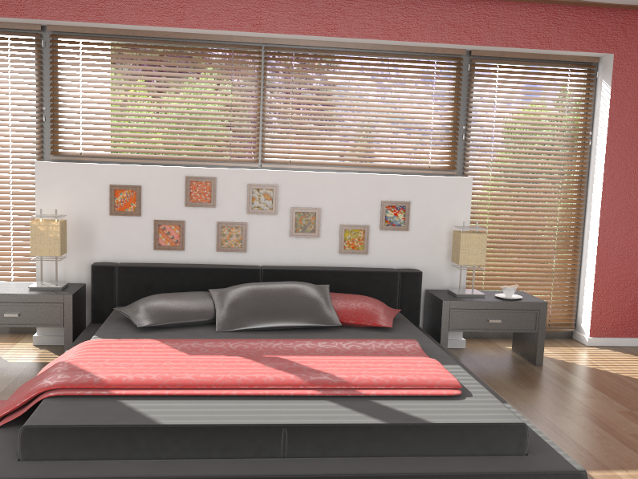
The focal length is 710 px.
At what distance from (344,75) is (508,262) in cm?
185

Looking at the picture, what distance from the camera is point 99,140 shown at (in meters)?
4.84

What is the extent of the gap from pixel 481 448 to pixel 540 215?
9.79 ft

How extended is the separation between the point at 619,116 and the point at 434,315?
199 cm

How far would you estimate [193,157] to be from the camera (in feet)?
16.2

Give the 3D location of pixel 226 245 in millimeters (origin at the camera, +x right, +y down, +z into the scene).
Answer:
(-617, 38, 4753)

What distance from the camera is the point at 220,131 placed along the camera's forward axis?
16.4ft

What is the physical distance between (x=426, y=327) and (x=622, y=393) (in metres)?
1.30

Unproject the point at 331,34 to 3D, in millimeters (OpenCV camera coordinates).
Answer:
(86, -1369, 4792)

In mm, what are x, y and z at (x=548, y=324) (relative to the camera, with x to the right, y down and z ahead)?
(1749, 649, 5430)

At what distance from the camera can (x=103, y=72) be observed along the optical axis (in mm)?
4794

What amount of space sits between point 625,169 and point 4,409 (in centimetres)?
434

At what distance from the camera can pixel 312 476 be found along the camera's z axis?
243 cm

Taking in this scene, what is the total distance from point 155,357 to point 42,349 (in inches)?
68.3

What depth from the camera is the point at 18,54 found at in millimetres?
4740

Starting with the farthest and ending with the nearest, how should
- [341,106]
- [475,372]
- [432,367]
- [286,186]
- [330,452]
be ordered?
[341,106] > [286,186] > [475,372] > [432,367] > [330,452]

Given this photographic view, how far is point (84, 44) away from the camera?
15.6ft

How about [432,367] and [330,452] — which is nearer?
[330,452]

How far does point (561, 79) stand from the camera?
5214 mm

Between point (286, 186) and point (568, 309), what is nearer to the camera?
point (286, 186)

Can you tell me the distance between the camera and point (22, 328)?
16.2 ft

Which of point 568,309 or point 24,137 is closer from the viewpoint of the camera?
point 24,137

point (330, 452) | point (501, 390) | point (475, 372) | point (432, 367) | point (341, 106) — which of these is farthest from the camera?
point (341, 106)
